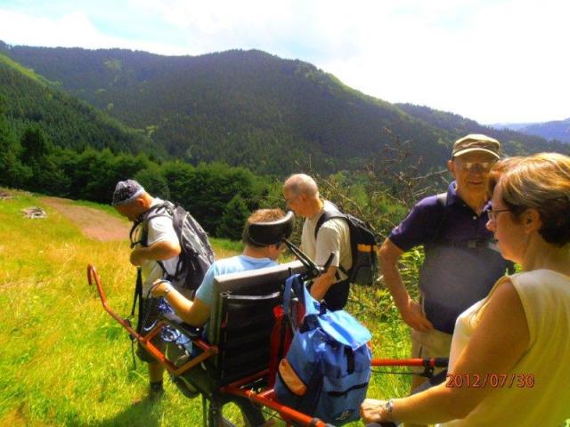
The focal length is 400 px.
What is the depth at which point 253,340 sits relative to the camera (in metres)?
2.61

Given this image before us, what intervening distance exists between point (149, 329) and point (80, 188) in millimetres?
68567

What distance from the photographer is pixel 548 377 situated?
128 cm

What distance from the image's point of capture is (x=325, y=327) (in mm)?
1938

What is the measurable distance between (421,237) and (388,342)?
2676mm

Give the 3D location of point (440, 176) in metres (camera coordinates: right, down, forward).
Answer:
(2.54, -0.60, 6.57)

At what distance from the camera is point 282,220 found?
2.54 m

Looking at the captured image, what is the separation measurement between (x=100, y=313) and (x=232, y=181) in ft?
212

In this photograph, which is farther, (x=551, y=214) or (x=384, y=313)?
(x=384, y=313)

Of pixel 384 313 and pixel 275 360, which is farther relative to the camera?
pixel 384 313

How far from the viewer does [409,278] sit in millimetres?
5625

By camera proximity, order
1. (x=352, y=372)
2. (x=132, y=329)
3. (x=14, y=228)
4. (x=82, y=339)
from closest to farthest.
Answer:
1. (x=352, y=372)
2. (x=132, y=329)
3. (x=82, y=339)
4. (x=14, y=228)

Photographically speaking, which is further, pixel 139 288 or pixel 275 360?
pixel 139 288

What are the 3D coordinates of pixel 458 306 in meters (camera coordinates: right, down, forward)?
(1.14, 0.61, 2.65)

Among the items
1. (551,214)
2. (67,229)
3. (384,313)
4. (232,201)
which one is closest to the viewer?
(551,214)

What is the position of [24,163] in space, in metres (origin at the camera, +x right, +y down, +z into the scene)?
(-36.38, -7.03, 56.22)

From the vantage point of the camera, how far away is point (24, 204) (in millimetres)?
34938

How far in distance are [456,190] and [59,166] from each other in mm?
67759

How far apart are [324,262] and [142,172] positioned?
68536mm

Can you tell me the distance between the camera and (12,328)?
4836mm

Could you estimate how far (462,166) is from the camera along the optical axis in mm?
2635

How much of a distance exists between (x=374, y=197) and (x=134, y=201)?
17.1ft

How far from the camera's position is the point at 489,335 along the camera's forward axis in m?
1.23
